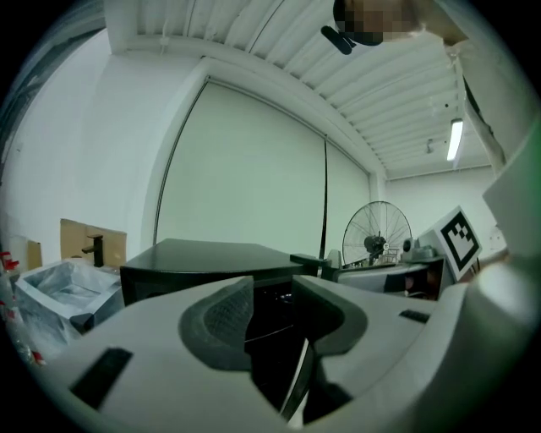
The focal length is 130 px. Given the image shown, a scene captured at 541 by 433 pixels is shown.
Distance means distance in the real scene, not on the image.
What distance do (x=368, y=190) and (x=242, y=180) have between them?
291.9 cm

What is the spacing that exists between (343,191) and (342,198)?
12.4 centimetres

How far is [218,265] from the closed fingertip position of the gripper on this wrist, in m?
0.146

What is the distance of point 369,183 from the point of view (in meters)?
2.541

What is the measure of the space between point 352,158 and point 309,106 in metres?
1.417

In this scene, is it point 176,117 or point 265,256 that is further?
point 176,117

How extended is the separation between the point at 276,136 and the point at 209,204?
1003mm

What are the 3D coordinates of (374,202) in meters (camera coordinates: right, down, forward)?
(0.935, -0.106, 0.968)

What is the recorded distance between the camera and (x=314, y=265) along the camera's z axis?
0.891 feet

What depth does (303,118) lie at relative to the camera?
57.95 inches

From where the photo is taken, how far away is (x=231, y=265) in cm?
21.7

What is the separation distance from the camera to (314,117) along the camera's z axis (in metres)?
1.427

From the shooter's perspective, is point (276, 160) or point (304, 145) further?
point (304, 145)

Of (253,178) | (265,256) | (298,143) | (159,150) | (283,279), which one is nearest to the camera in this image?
(283,279)

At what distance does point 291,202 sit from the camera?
131.6 cm

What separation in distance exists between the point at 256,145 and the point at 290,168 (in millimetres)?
435

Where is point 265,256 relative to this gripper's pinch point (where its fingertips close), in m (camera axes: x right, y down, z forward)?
(-0.022, 0.058, 0.215)

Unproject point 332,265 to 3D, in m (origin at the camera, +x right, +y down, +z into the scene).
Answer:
(0.144, 0.120, 0.272)

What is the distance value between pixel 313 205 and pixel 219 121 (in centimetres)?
133.0

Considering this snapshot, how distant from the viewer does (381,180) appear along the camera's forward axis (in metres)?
2.624

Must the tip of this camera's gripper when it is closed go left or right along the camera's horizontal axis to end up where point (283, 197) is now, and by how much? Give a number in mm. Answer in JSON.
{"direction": "right", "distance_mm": 115}

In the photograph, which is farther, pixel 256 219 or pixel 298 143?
pixel 298 143

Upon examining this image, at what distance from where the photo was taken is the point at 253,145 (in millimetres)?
1125

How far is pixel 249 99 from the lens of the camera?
1125mm

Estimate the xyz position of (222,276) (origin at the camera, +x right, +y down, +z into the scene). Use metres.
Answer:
(-0.074, 0.095, 0.177)

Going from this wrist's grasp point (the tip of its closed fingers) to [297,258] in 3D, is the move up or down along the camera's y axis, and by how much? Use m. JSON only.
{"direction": "down", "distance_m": 0.055}

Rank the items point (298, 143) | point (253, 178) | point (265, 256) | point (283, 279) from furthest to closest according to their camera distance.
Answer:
1. point (298, 143)
2. point (253, 178)
3. point (265, 256)
4. point (283, 279)
